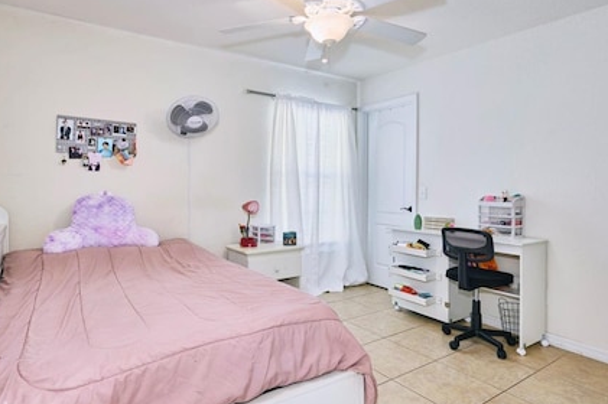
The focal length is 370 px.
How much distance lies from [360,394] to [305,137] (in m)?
2.82

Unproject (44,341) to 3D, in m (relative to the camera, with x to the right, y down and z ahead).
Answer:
(-0.92, 0.49, 1.28)

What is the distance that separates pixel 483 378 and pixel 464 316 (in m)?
0.96

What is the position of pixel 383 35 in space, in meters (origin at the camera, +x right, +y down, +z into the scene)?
(0.48, -1.03, 2.26)

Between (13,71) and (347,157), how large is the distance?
3165 millimetres

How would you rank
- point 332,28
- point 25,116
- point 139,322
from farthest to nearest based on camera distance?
point 25,116 > point 332,28 > point 139,322

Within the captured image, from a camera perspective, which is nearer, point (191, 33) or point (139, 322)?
point (139, 322)

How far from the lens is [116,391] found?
1.10 m

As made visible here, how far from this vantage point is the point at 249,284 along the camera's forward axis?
2.00 metres

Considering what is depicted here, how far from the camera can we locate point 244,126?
366cm

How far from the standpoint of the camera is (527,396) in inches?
90.3

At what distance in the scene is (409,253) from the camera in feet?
11.3

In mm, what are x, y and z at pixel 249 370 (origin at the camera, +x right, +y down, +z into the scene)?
(-206, 608, 1372)

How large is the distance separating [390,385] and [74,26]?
3422 millimetres

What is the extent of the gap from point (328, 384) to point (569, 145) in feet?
8.35

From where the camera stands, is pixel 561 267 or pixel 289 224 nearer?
pixel 561 267

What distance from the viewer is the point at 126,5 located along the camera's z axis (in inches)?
98.6

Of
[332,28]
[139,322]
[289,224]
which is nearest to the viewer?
[139,322]

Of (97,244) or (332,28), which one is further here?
(97,244)

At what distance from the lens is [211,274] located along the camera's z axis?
2201 millimetres

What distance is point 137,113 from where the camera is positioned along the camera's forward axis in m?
3.04

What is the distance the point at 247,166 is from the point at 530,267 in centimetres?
253

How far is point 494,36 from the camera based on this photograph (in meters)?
3.16
